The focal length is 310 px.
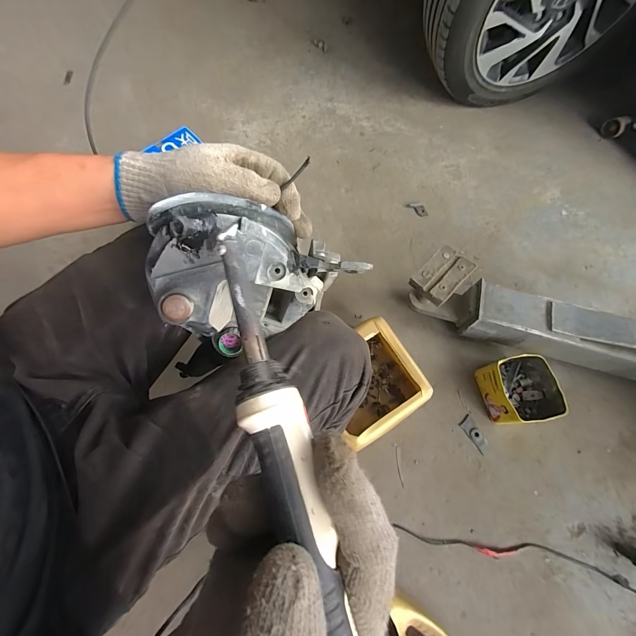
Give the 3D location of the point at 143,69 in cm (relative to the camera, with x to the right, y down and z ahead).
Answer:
(-61.2, -87.2, 105.8)

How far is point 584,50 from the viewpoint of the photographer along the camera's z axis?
0.915 metres

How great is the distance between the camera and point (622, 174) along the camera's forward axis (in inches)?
38.53

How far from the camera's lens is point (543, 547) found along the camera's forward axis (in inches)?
24.86

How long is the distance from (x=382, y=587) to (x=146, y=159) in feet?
1.053

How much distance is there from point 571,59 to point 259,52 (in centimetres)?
104.6

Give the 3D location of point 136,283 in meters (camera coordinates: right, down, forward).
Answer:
(-0.186, -0.037, 0.317)

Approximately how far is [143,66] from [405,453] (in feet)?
4.840

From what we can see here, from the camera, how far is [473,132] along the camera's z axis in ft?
3.330

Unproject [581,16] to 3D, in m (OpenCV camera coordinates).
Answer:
(0.720, -0.828, 0.810)

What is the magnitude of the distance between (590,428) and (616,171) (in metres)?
0.857

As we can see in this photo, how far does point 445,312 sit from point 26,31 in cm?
175.1

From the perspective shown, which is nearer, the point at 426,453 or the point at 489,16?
the point at 426,453

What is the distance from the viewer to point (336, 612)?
11.8cm

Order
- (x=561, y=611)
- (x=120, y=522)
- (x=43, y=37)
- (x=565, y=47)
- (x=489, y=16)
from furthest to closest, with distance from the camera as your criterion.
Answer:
(x=43, y=37) > (x=565, y=47) > (x=489, y=16) > (x=561, y=611) > (x=120, y=522)

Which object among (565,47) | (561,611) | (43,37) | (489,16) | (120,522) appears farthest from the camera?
(43,37)

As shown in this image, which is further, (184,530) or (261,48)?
(261,48)

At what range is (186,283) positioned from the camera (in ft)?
0.705

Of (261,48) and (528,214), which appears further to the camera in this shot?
(261,48)

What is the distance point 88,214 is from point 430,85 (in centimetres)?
125.7

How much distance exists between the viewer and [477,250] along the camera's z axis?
33.93 inches

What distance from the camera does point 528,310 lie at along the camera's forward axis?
67.1cm

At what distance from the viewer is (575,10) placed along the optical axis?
0.799 metres
